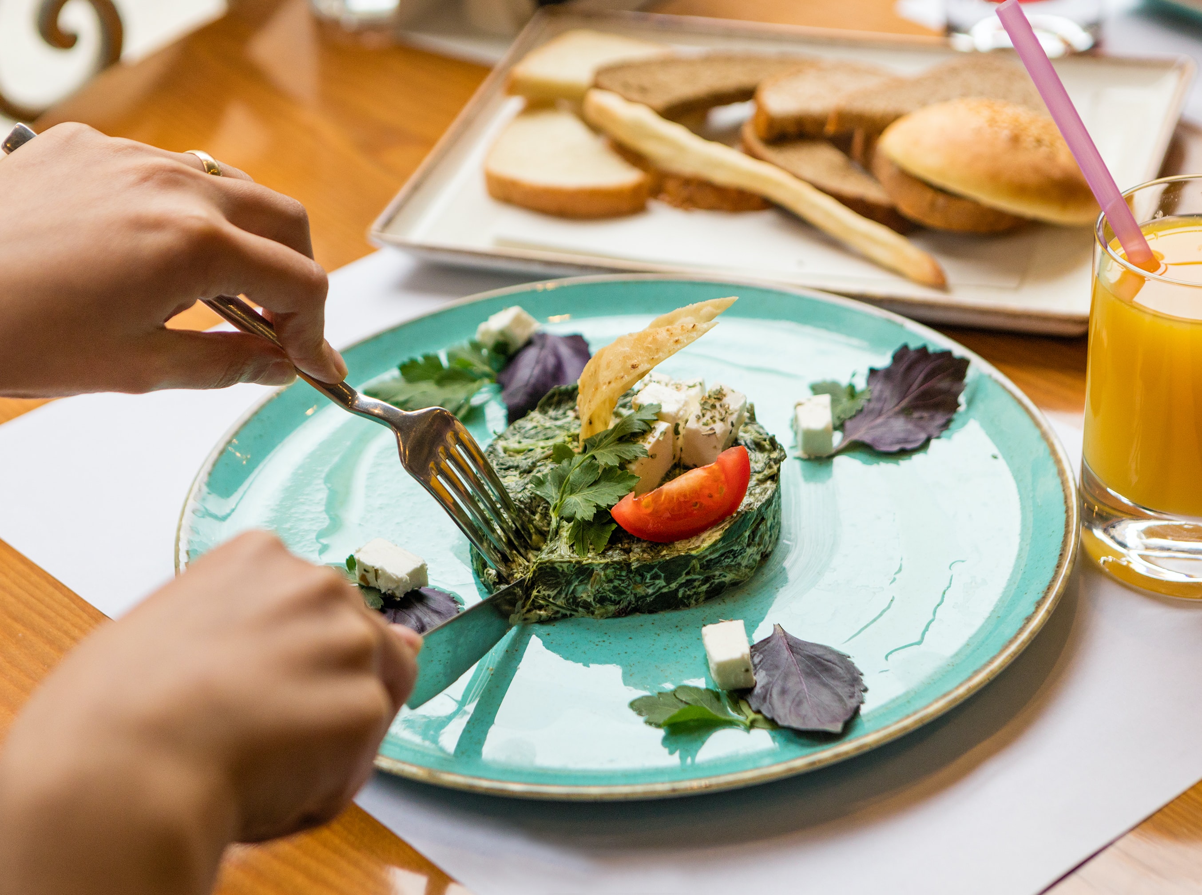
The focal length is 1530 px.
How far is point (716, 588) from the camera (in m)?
0.466
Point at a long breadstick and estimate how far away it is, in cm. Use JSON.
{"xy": [757, 181], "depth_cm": 65.7}
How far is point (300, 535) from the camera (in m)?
0.491
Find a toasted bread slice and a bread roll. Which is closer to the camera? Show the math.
Toasted bread slice: pixel (692, 79), depth ≈ 74.3 cm
Bread roll: pixel (992, 159), depth ≈ 60.7 cm
Comparison: 60.7 < 74.3
Closer to the camera: bread roll
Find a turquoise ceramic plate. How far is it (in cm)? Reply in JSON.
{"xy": [827, 577], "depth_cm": 46.8}
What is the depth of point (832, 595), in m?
0.461
